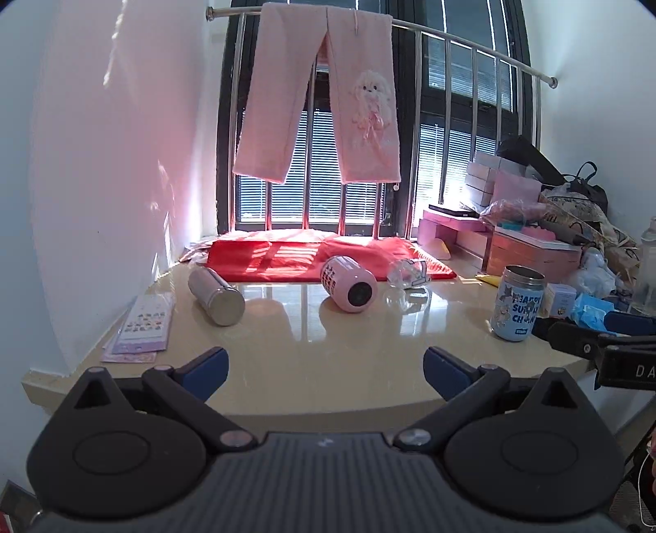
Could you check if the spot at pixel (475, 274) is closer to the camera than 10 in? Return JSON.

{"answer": false}

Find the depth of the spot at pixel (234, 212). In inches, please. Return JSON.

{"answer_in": 40.3}

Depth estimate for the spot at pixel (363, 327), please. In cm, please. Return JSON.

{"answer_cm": 50.0}

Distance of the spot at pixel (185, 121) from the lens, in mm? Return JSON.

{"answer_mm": 771}

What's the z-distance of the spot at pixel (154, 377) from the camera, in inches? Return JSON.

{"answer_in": 3.3}

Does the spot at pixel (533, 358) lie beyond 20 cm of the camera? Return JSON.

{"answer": true}

